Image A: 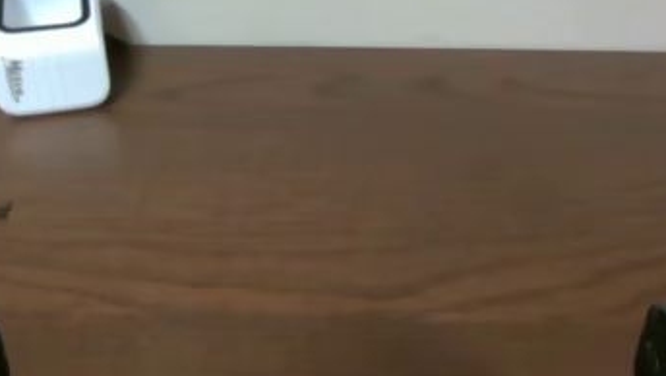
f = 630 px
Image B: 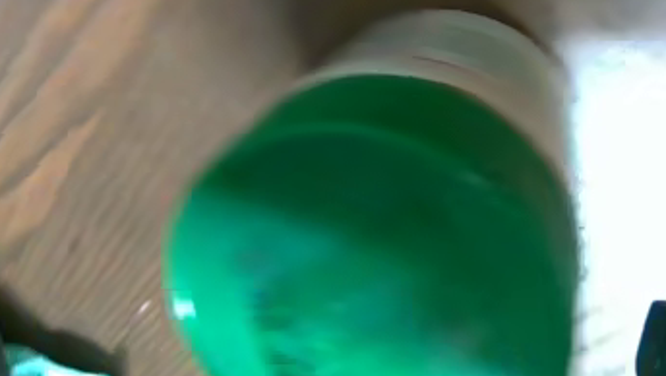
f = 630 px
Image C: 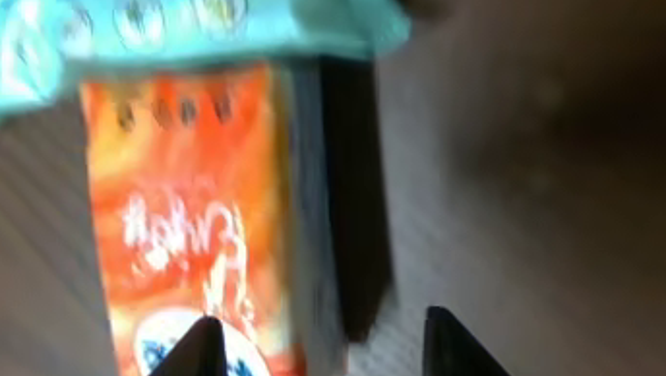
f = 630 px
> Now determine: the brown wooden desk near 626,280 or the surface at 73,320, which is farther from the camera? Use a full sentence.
Of the brown wooden desk near 626,280 and the surface at 73,320, the camera is farther from the surface at 73,320.
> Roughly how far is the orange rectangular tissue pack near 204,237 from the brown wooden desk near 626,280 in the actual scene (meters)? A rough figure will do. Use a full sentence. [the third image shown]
The segment joining the orange rectangular tissue pack near 204,237 and the brown wooden desk near 626,280 has a length of 0.09 m.
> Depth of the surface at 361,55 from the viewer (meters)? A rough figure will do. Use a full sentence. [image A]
From the lens, the surface at 361,55 is about 0.60 m away.
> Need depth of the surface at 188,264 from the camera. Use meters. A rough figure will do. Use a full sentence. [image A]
From the lens, the surface at 188,264 is about 0.36 m away.
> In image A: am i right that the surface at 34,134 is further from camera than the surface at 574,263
Yes.
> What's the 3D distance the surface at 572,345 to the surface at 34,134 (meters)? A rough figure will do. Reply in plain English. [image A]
Straight-line distance, the surface at 572,345 to the surface at 34,134: 0.39 m.
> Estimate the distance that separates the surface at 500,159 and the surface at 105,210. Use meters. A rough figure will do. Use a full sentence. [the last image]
Measured in 3D, the distance from the surface at 500,159 to the surface at 105,210 is 0.08 m.
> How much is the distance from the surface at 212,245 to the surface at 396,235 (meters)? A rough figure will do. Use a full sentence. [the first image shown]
The surface at 396,235 lies at a distance from the surface at 212,245 of about 0.11 m.
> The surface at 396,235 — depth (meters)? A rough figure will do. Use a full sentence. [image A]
As far as I can tell, the surface at 396,235 is 0.38 m from the camera.
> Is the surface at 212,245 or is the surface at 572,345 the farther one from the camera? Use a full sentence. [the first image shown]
As for the surface at 212,245 and the surface at 572,345, the farther away is the surface at 212,245.
